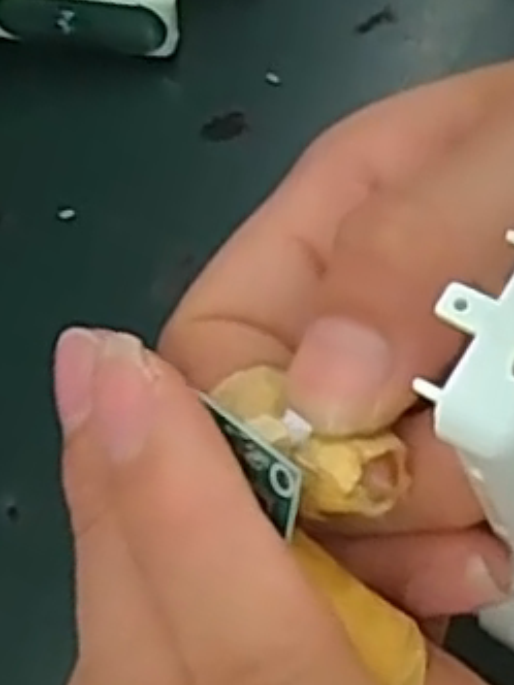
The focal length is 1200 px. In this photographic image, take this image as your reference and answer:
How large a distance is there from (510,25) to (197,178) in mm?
106

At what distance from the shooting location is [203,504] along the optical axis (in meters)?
0.133

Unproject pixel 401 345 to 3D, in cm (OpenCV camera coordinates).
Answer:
(1.7, 0.0, 14.3)

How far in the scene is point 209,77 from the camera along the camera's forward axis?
34.6cm

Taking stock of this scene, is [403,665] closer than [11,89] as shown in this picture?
Yes

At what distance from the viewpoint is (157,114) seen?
34.0 centimetres

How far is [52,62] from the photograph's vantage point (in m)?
0.349

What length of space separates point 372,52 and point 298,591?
0.245m

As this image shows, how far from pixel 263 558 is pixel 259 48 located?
0.797ft

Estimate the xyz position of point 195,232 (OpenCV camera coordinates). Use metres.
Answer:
(-0.017, -0.030, 0.328)

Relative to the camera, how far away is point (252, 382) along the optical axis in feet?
0.508

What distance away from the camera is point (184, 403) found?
0.137 metres

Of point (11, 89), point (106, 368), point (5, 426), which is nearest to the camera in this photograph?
point (106, 368)

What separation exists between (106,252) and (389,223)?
0.637 ft

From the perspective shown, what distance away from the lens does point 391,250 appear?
0.140 m

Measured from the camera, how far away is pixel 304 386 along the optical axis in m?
0.144

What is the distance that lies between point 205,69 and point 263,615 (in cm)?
24.4

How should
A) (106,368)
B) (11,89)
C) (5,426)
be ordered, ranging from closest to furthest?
(106,368)
(5,426)
(11,89)

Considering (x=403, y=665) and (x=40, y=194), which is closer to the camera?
(x=403, y=665)

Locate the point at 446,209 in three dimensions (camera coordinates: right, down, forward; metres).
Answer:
(0.023, -0.016, 0.141)

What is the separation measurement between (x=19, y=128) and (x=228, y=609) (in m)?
0.237

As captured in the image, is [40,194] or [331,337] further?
[40,194]

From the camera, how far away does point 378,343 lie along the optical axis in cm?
14.3
